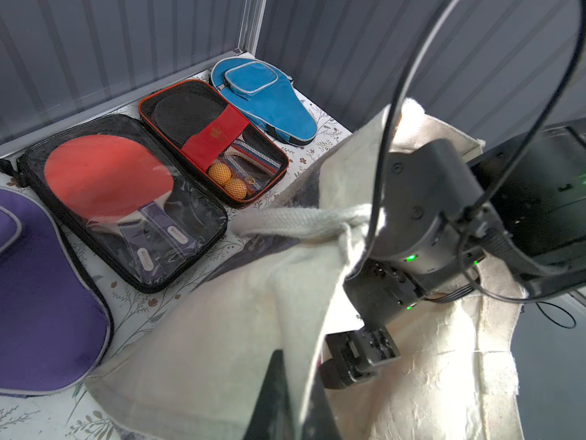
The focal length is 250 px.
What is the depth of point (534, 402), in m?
0.48
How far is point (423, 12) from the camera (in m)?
0.52
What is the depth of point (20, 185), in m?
0.35
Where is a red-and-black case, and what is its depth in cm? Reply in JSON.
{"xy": [215, 138], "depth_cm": 47.7}
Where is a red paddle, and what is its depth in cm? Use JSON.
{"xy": [116, 188], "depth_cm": 37.5}
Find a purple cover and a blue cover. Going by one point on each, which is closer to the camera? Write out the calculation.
Purple cover: pixel (6, 286), depth ≈ 29.3 cm
Blue cover: pixel (262, 95), depth ≈ 58.4 cm
Depths: 29.3 < 58.4
Closer: purple cover
